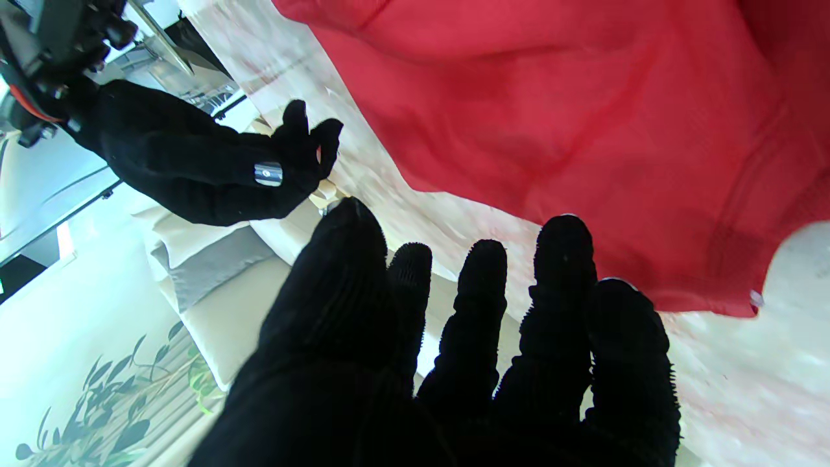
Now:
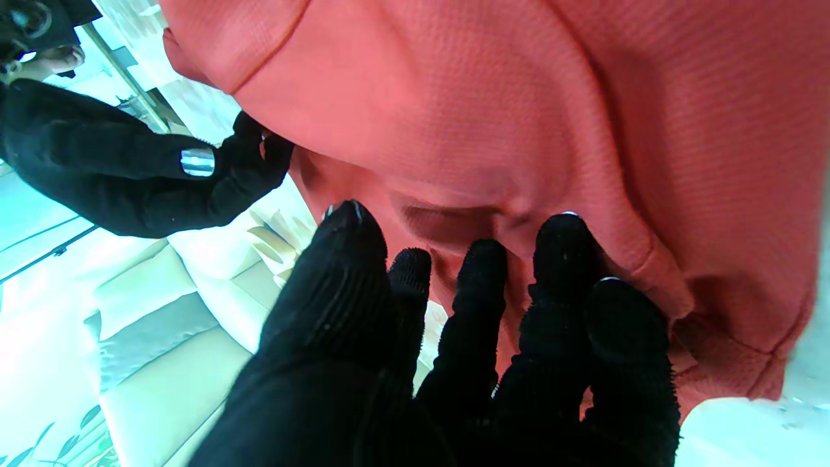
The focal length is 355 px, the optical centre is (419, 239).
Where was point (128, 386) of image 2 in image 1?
[203, 306]
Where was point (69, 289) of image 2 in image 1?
[132, 225]
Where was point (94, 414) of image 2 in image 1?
[179, 328]
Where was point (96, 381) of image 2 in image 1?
[174, 302]
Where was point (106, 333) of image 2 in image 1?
[174, 262]
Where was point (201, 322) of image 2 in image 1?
[259, 252]
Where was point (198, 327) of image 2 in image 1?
[256, 256]
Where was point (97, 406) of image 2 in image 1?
[180, 322]
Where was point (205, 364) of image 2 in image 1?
[268, 288]
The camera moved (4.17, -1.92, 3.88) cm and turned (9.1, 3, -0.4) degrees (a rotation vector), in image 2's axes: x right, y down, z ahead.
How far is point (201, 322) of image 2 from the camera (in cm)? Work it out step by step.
Match in image 1: (259, 252)
Lens distortion: small
Without the rotation = (259, 252) rotated by (-9.1, -3, 0.4) degrees = (232, 309)
Disparity in x = 232 - 201 = 31 px
Pixels from centre = 232 - 419 = -187 px
Depth = (focal length * move right - pixels from centre * move ahead) / disparity = (355 * 4.17 - (-187) * 3.88) / 31 = (1480.35 - (-725.56)) / 31 = 2205.91 / 31 = 71.2 cm
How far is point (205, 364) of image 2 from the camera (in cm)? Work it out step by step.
Match in image 1: (268, 288)
Lens distortion: small
Without the rotation = (268, 288) rotated by (-9.1, -3, 0.4) degrees = (239, 348)
Disparity in x = 239 - 205 = 34 px
Pixels from centre = 239 - 419 = -180 px
Depth = (focal length * move right - pixels from centre * move ahead) / disparity = (355 * 4.17 - (-180) * 3.88) / 34 = (1480.35 - (-698.4)) / 34 = 2178.75 / 34 = 64.1 cm
